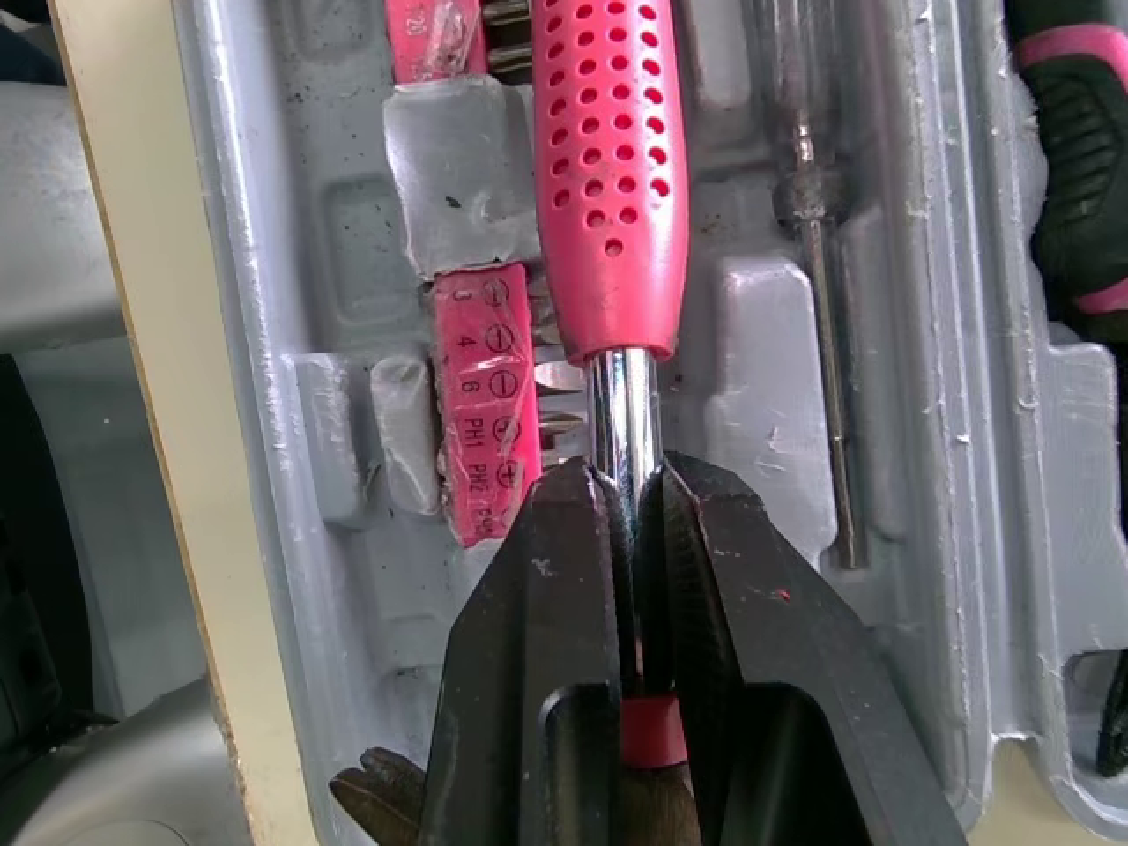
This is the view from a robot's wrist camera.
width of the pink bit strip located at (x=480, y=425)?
1.6 centimeters

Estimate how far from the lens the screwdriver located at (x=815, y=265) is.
11.7 centimeters

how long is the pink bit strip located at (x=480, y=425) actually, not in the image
4.6 centimeters

